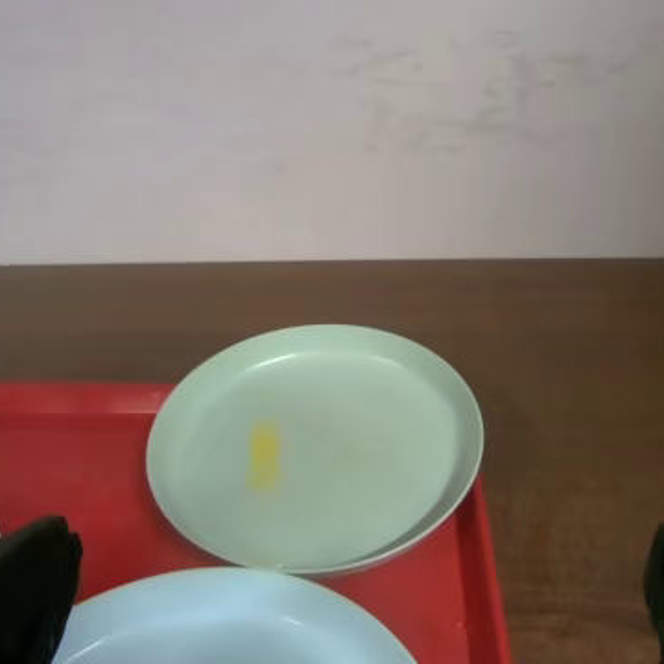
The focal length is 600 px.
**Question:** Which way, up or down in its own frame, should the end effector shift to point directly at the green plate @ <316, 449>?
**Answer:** Down

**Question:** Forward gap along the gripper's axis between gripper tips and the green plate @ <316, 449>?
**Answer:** 21.7 cm

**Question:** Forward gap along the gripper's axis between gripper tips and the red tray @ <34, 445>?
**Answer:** 23.5 cm

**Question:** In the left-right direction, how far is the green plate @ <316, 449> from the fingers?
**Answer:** Left 2.6 cm

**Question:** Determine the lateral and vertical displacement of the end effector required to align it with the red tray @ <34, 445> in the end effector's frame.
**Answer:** Left 20.4 cm; down 14.9 cm

